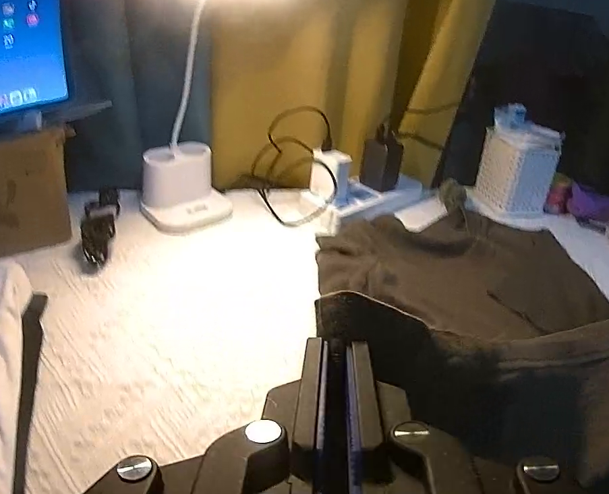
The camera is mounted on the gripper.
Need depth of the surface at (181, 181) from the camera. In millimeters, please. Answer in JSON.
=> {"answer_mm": 475}
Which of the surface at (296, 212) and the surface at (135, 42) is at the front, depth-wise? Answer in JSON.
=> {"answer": "surface at (135, 42)"}
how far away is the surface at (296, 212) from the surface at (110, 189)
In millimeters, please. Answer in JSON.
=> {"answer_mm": 240}
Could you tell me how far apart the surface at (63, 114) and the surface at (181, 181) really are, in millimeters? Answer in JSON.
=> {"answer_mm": 166}
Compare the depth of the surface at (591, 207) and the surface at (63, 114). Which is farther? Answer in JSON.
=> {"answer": "surface at (591, 207)"}
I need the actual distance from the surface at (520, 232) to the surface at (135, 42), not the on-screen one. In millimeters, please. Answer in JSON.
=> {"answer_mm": 550}
